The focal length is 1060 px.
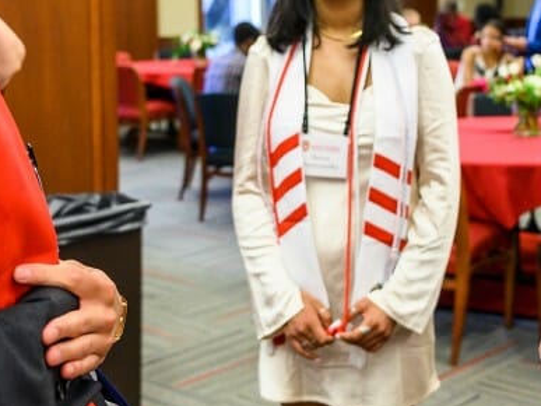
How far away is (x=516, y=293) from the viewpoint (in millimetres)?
5017

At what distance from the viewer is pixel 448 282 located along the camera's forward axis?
4784mm

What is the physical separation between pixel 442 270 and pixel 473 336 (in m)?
2.59

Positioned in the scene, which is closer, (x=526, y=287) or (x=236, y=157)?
(x=236, y=157)

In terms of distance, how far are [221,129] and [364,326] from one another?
502cm

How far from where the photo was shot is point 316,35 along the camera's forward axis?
238 cm

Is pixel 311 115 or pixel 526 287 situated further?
pixel 526 287

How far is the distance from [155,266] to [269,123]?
4.03m

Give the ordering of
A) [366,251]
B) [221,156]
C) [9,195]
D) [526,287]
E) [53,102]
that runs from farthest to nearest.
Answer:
[221,156]
[526,287]
[53,102]
[366,251]
[9,195]

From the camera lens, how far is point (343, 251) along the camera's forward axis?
2.29 m

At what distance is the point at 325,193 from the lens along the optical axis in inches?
90.7

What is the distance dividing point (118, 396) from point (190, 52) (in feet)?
34.5

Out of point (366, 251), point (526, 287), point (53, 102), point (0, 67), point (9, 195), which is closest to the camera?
point (9, 195)

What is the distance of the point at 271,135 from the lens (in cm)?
233

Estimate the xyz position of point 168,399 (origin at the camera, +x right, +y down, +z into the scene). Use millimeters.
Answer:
(-376, 734, 4176)

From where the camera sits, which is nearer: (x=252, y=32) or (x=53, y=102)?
(x=53, y=102)

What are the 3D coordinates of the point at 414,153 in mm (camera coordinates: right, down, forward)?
(320, -110, 2343)

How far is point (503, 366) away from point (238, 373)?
1.09 meters

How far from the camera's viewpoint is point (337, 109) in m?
2.30

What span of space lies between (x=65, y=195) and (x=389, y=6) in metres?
1.99

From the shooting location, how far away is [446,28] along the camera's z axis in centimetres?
1371

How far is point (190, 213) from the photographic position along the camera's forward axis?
7.74m

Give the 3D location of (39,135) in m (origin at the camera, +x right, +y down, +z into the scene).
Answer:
(-0.88, -0.27, 4.23)
